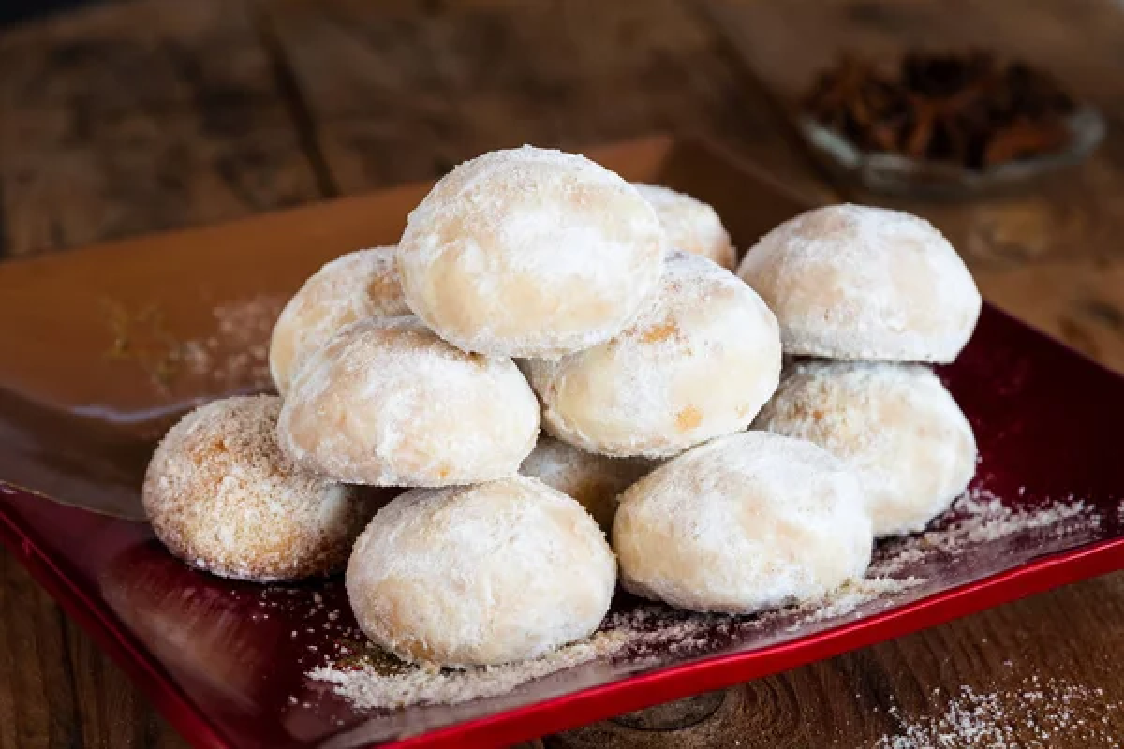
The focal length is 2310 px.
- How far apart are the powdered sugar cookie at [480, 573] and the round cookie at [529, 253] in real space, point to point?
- The Euclidean distance from the powdered sugar cookie at [480, 573] to the round cookie at [529, 253] measures 49 mm.
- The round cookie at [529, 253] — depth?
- The round cookie at [529, 253] sits 353 mm from the camera.
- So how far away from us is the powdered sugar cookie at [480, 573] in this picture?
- The camera sees the powdered sugar cookie at [480, 573] at a depth of 351 mm.
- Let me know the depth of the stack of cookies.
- From the viewpoint of this photo, the stack of cookies is 366 mm away.
